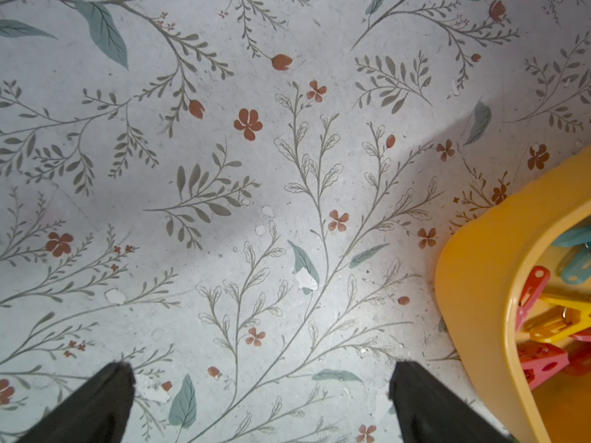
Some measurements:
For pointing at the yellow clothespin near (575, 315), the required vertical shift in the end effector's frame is down.
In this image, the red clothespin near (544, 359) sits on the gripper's right.
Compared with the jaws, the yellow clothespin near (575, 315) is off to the right.
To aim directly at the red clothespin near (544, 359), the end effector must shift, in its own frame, down.
